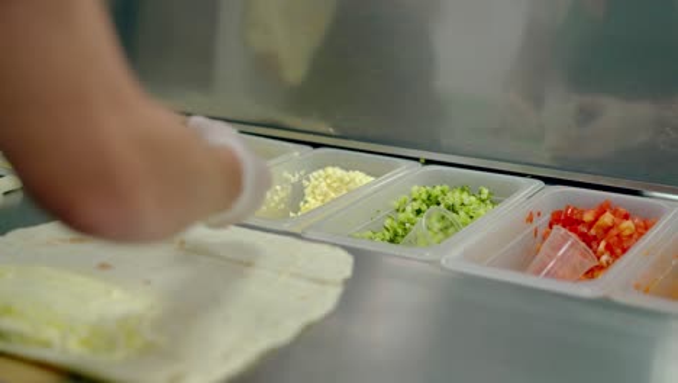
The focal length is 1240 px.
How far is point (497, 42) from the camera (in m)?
1.51
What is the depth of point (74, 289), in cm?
117.1
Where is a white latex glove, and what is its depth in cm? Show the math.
Location: (248, 170)
Edges: (218, 121), (251, 213)
Size in pixels = √((251 - 218)² + (213 - 121)²) = 98 px
Actual size ≈ 8.5 cm
Distance from the camera = focal length × actual size / size in pixels = 1240 × 8.5 / 98 = 107.6 cm
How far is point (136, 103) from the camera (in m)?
0.96
